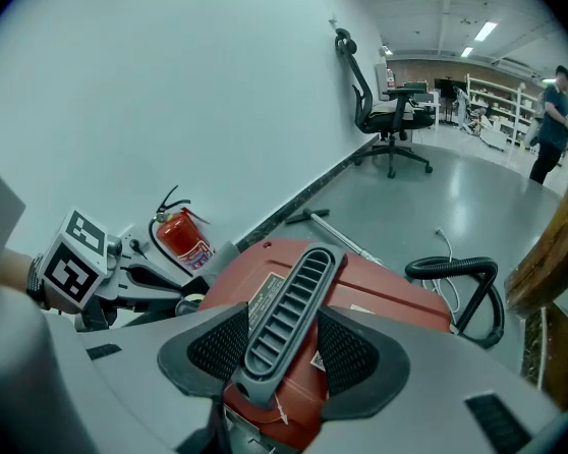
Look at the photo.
Q: How far away from the viewer does the black ribbed handle seen at <290, 308> sit?
A: 4.3 inches.
Q: Which has the larger distance to the camera, the surface at <231, 154> or the surface at <414, 163>?
A: The surface at <414, 163>.
Q: i need the depth for the surface at <232, 234>
A: 28.5 inches.
Q: Depth-wise, which is further back, the surface at <232, 132> or the surface at <315, 232>?
A: The surface at <315, 232>.
Q: Relative to the camera, is the surface at <300, 206> nearer than the surface at <201, 137>? Write 1 for yes and 0 for no.
A: 0
Q: For the log: distance between the surface at <231, 154> and the black ribbed handle seen at <290, 308>?
A: 25.6 inches.
Q: Measure the surface at <414, 163> to the surface at <232, 132>, straight line.
A: 59.3 inches.
